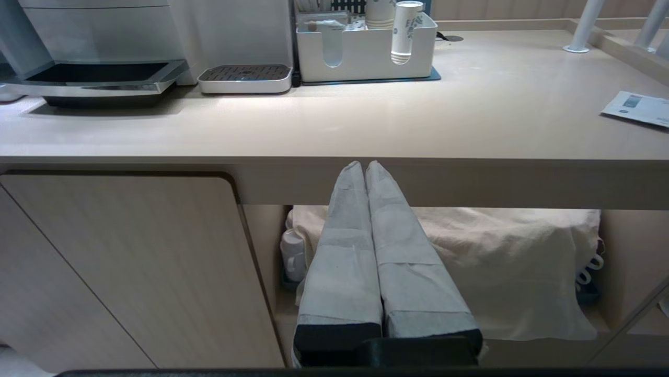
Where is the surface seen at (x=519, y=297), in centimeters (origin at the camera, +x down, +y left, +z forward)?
(24.9, -43.7, 79.5)

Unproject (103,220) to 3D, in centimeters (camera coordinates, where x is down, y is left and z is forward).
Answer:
(5.1, 42.2, 61.3)

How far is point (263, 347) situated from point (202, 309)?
0.210 m

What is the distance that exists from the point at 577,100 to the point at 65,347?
4.774 ft

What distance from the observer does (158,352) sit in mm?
965

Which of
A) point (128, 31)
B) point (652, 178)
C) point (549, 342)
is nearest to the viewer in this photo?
point (652, 178)

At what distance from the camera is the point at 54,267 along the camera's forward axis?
727 mm

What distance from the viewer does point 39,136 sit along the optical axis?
585mm

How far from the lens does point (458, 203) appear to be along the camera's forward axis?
0.544 metres

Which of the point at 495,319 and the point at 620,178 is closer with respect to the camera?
the point at 620,178

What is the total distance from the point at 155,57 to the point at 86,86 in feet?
0.468

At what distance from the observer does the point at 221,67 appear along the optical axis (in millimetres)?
733

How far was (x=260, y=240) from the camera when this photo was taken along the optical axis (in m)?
0.698

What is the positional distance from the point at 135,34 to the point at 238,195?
0.404 metres

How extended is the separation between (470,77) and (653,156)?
353 millimetres

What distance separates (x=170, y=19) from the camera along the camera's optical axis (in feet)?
2.105

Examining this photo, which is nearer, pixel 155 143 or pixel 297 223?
pixel 155 143

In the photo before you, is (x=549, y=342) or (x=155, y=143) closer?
(x=155, y=143)

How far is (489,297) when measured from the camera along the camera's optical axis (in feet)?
2.652

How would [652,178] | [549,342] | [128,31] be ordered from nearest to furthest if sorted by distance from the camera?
[652,178], [128,31], [549,342]

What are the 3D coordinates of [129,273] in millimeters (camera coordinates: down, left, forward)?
(172, 437, 717)

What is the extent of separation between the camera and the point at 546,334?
31.34 inches

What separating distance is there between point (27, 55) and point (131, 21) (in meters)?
0.266
